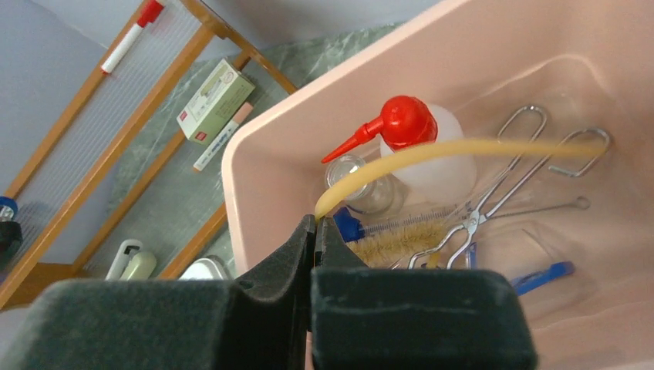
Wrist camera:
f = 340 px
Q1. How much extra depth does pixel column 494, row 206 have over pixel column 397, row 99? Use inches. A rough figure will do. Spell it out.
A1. Three inches.

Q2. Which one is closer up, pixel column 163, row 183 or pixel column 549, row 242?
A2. Pixel column 549, row 242.

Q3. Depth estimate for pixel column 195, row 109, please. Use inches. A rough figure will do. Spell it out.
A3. Eighteen inches.

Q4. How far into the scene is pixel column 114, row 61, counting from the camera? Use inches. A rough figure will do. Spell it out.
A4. Fifteen inches.

